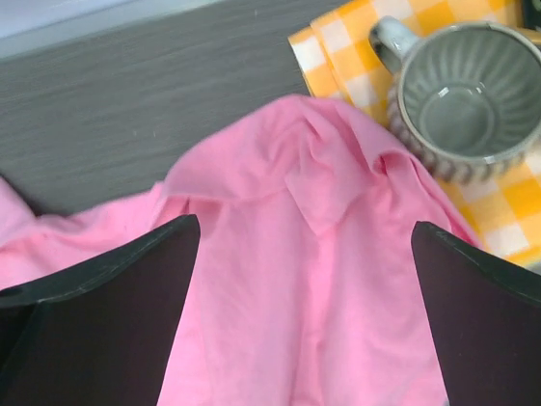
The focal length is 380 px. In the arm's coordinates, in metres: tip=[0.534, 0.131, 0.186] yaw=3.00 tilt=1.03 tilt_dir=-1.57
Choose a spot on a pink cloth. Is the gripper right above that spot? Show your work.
Pink cloth: pixel (303, 324)
Spot straight below the gripper: (353, 233)
Error right in the picture ≈ -0.041 m
Error up in the picture ≈ -0.074 m
Picture right, in the arm's axes = (cos(yaw), sin(yaw)) = (cos(3.00), sin(3.00)) = (-0.990, 0.141)
Picture up, in the arm's axes = (-sin(yaw), cos(yaw)) = (-0.141, -0.990)
Move = error right · picture right + error up · picture up = -0.041 · (-0.990, 0.141) + (-0.074) · (-0.141, -0.990) = (0.051, 0.067) m
Goal = tip + move = (0.534, 0.131) + (0.051, 0.067) = (0.585, 0.198) m
Length of the move = √(0.051² + 0.067²) = 0.084 m
Lined up (within 0.02 m)? 0.084 ≥ 0.02, so no
